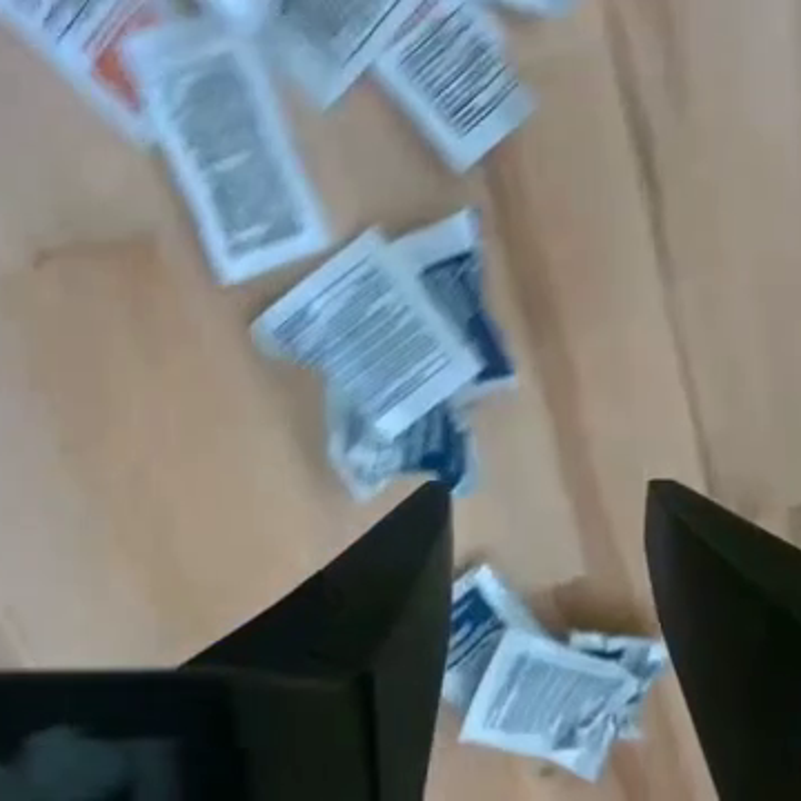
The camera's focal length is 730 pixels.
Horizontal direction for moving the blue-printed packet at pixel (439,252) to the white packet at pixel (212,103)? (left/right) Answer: Left
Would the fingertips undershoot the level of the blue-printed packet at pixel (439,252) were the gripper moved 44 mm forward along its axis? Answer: Yes
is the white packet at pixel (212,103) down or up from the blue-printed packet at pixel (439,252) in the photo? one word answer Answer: Up
